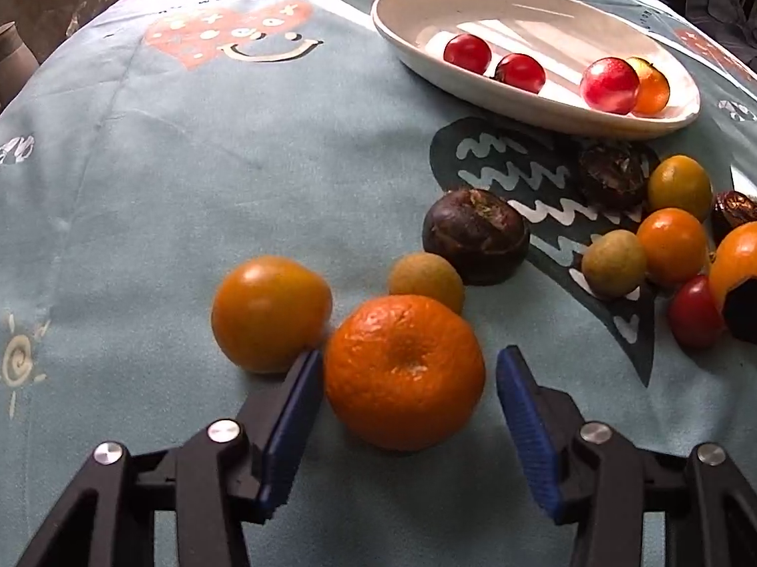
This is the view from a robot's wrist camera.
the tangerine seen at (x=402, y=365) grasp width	44 mm.
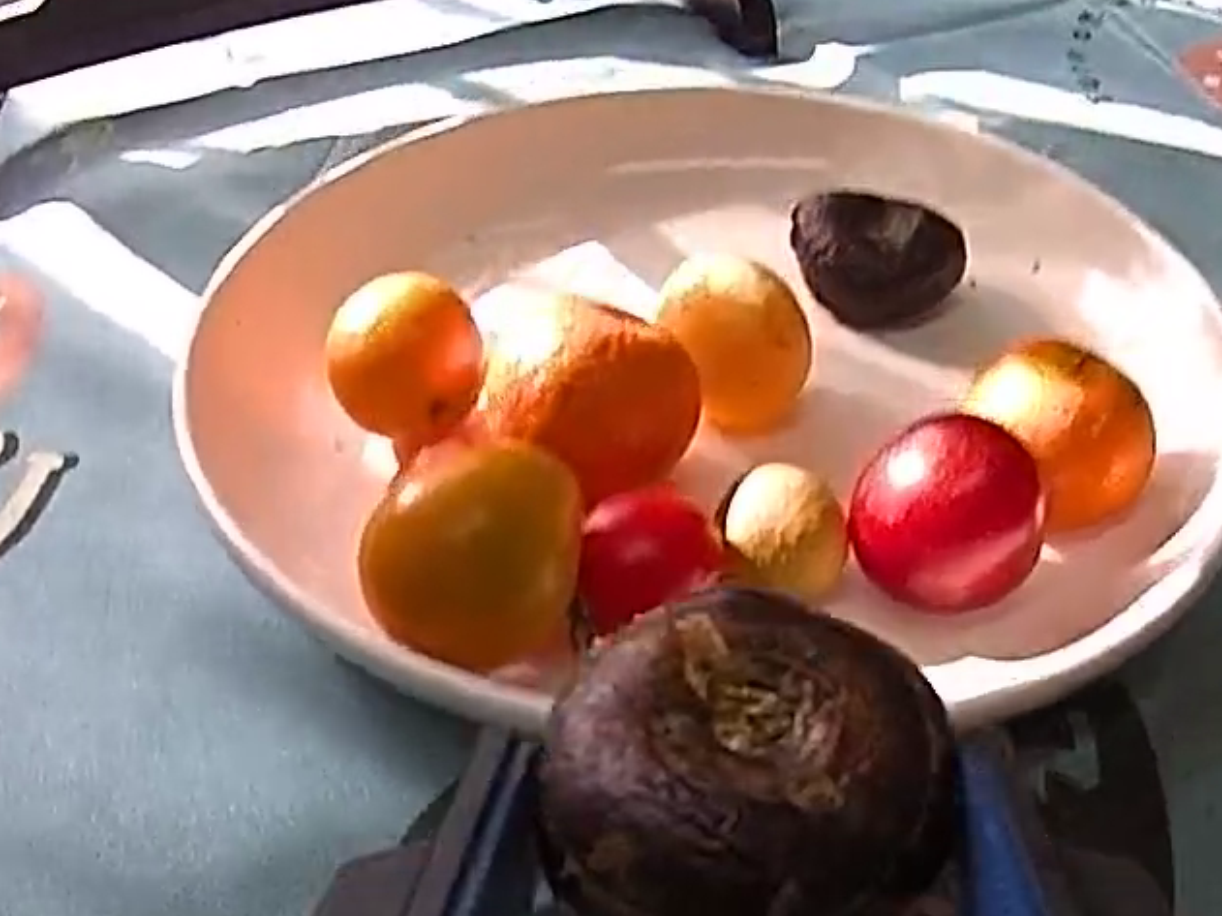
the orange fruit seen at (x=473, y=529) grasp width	38 mm.
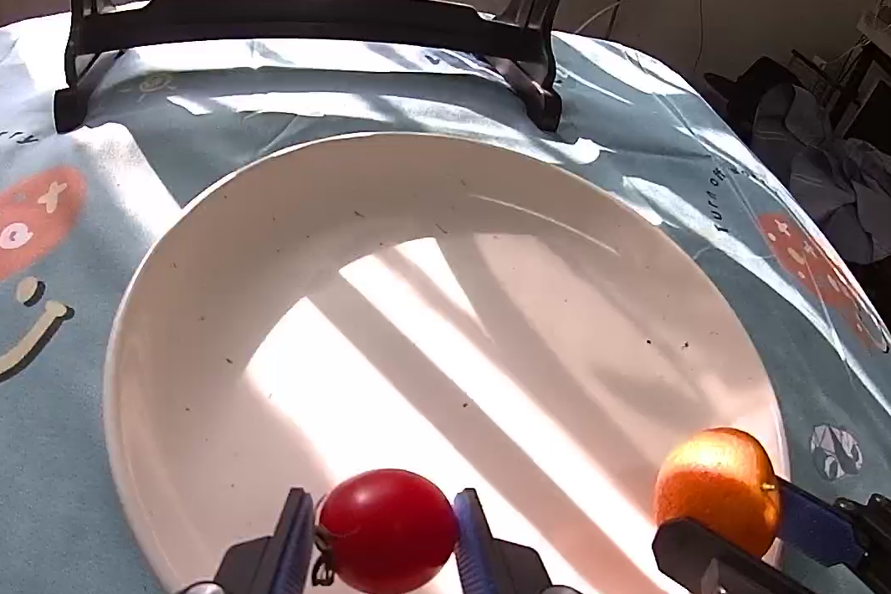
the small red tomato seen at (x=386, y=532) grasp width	34 mm.
